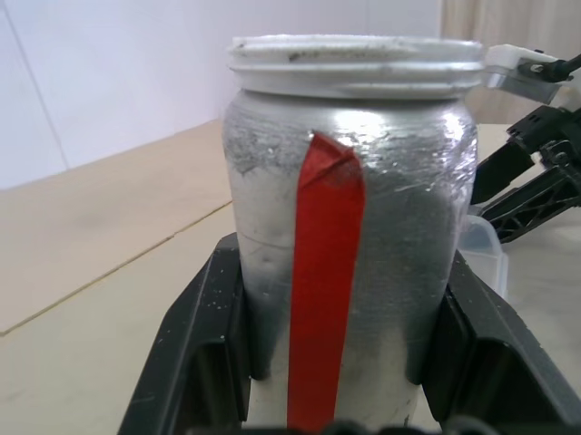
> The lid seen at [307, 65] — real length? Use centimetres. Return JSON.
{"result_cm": 4.1}
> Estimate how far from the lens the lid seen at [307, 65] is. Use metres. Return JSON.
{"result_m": 0.054}
